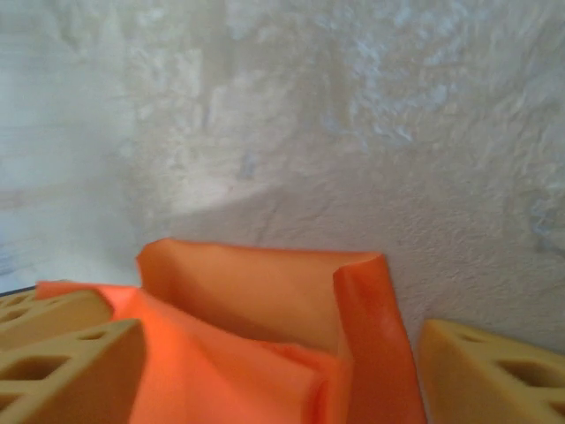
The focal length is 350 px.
Compared with the jaws, the orange paper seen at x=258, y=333 is off to the left.
